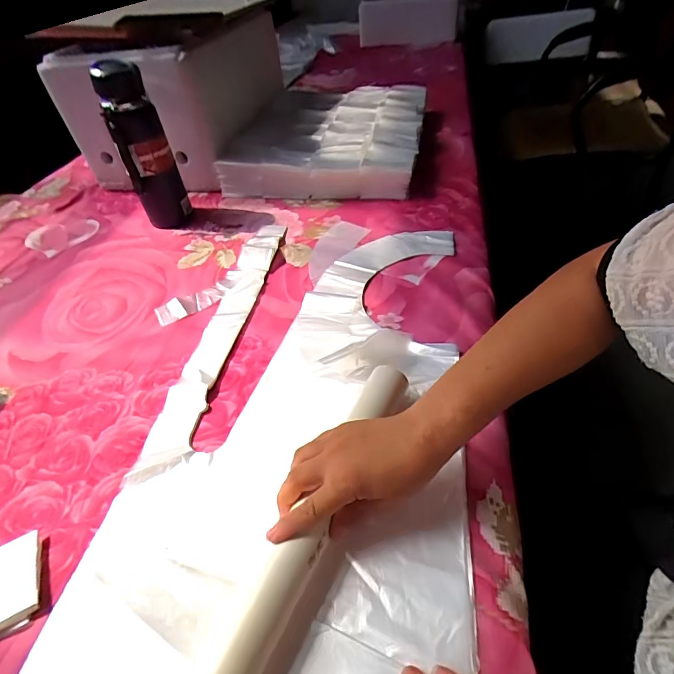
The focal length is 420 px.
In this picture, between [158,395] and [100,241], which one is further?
[100,241]

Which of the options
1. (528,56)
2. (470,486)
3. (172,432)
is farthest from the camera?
(528,56)

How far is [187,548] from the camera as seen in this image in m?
0.331

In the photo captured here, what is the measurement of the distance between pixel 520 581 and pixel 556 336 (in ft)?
0.620

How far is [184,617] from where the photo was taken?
0.968 ft

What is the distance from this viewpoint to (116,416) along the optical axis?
44.4 centimetres

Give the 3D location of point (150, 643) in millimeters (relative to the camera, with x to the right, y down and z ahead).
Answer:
(-130, 214, 292)

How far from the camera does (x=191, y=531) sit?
344 mm

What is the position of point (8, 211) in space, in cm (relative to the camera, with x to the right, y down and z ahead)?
(-60.4, -23.0, 76.8)

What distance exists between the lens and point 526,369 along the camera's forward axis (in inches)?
13.07

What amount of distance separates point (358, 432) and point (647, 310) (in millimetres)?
220

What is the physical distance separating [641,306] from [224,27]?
0.738 m

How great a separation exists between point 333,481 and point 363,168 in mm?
539

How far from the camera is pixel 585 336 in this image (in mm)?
338

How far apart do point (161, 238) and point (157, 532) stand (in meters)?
0.491

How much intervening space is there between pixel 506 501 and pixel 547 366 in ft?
0.401

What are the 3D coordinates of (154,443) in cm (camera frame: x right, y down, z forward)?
(-18.0, 10.5, 41.2)

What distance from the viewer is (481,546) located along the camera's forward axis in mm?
332

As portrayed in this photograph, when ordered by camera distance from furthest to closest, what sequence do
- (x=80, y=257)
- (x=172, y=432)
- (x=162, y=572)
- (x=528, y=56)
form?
(x=528, y=56) > (x=80, y=257) > (x=172, y=432) > (x=162, y=572)

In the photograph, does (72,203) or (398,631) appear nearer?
(398,631)

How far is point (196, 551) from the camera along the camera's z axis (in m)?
0.329

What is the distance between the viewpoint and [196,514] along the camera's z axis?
1.172 ft
